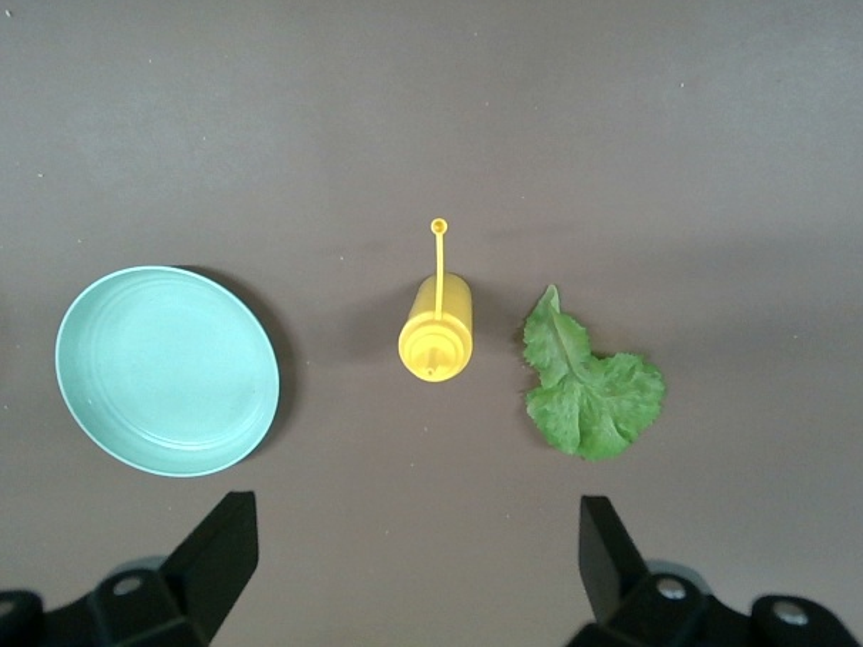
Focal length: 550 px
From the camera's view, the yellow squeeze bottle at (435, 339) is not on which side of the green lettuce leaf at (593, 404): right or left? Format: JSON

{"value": "right"}

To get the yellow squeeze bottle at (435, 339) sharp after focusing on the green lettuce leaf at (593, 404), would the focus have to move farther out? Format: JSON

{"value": "no"}

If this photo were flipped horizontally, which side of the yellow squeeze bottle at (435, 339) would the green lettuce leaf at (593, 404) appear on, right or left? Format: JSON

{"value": "left"}

